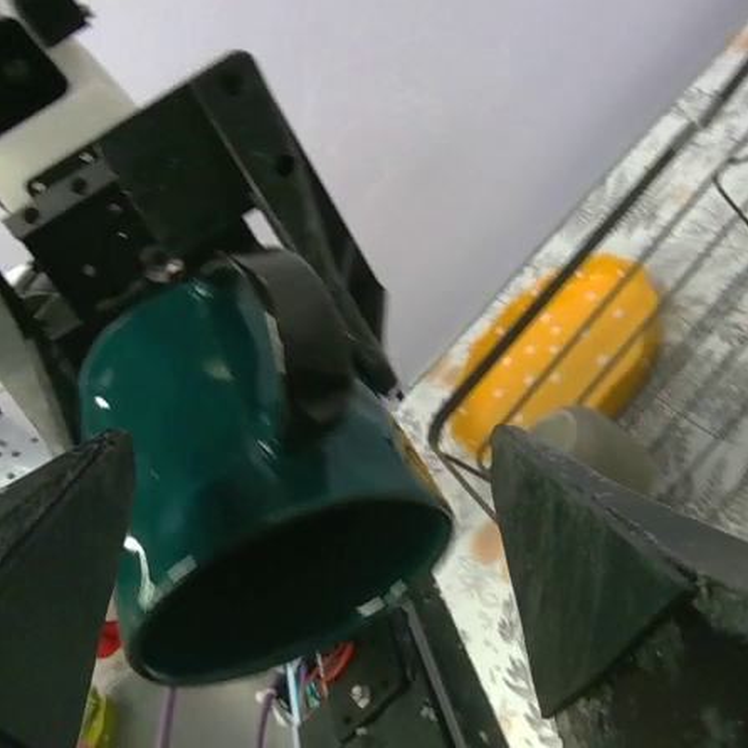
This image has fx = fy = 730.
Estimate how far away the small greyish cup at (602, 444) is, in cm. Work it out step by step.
Physical size ≈ 6.7 cm
Opposite edges: (546, 416), (655, 471)
Size in the image = √((655 − 546)² + (471 − 416)²) = 122 px
Depth = focal length × physical size / size in the image = 730 × 6.7 / 122 = 40.1 cm
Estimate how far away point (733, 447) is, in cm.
41.0
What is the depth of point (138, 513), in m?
0.168
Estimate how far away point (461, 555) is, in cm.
54.0
